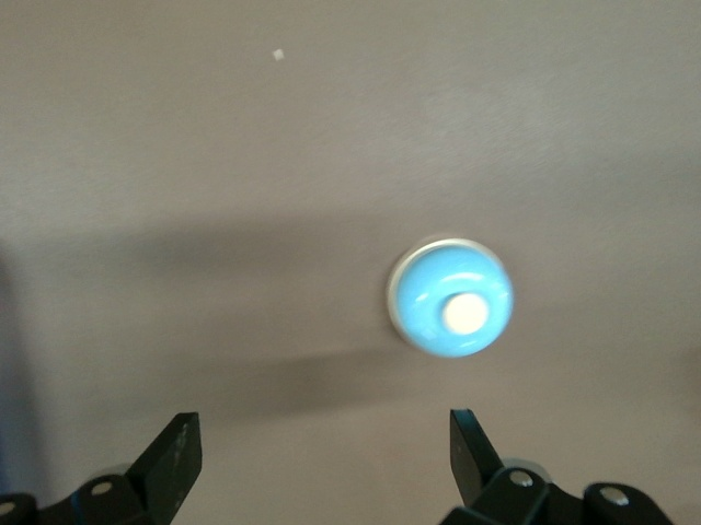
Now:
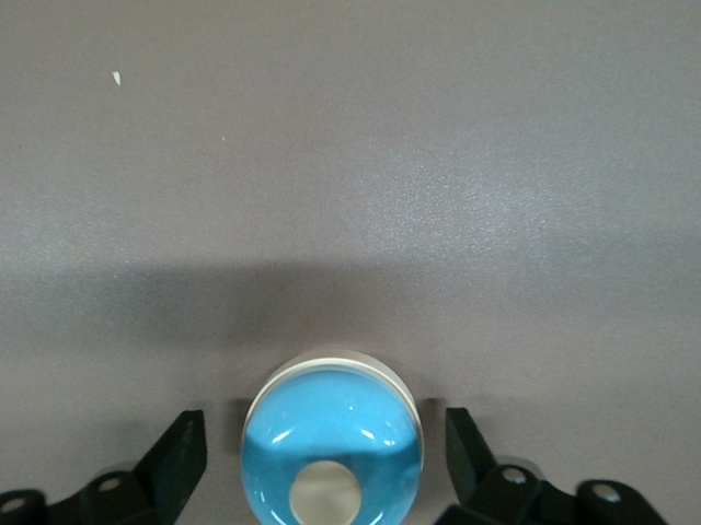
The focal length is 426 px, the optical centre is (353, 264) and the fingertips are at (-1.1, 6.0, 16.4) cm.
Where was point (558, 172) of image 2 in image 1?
[589, 104]
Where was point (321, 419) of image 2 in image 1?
[452, 274]
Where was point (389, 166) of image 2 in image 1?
[474, 108]
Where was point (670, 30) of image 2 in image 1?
out of view
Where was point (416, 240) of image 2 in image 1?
[493, 158]
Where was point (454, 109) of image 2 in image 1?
[517, 63]
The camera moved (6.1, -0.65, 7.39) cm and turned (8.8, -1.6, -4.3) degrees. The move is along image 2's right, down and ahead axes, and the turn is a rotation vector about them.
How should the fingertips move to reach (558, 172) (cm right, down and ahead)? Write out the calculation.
Match in image 1: (589, 104)
Lens distortion: too large to triangulate
Estimated depth ~ 15.5 cm
Right of the camera = (x - centre x) * depth / focal length = (558 - 353) * 15.5 / 426 = 7.5 cm
Down from the camera = (y - centre y) * depth / focal length = (172 - 264) * 15.5 / 426 = -3.3 cm
From the fingertips = (right, down, depth) - fingertips = (7.5, -3.3, 15.5) - (-1.1, 6.0, 16.4) = (8.6, -9.3, -0.9) cm
Between the fingers? no
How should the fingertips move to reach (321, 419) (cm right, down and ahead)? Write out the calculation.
Match in image 1: (452, 274)
Lens distortion: small
With the camera's turn undone = (452, 274) rotated by (-8.8, 1.6, 4.3) degrees = (463, 349)
Shift in x = 463 - 321 = 142 px
Pixels from centre = 463 - 353 = 110 px
Depth = (focal length * move right - pixels from centre * move ahead) / shift = (426 * 6.1 - 110 * 7.39) / 142 = (2598.6 - 812.9) / 142 = 1785.7 / 142 = 12.6 cm
Right of the camera = (x - centre x) * depth / focal length = (321 - 353) * 12.6 / 426 = -0.9 cm
Down from the camera = (y - centre y) * depth / focal length = (419 - 264) * 12.6 / 426 = 4.6 cm
From the fingertips = (right, down, depth) - fingertips = (-0.9, 4.6, 12.6) - (-1.1, 6.0, 16.4) = (0.2, -1.4, -3.8) cm
Between the fingers? maybe
